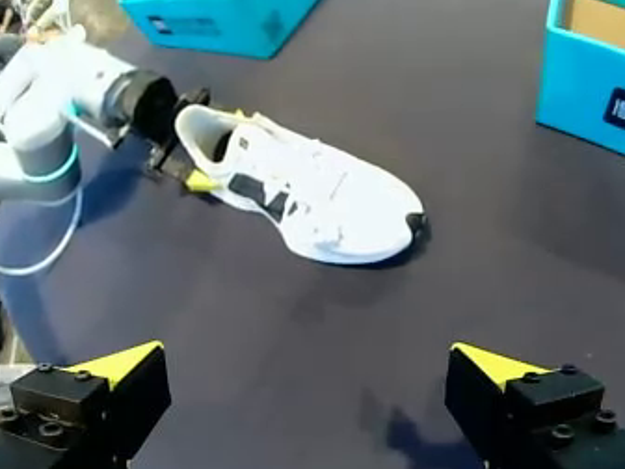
Quick check: width of the shoe at pixel (339, 211)? 99 millimeters
Estimate depth: the shoe-filled box at pixel (177, 10). 587 millimeters
What's the depth to the shoe at pixel (339, 211)? 368 millimeters
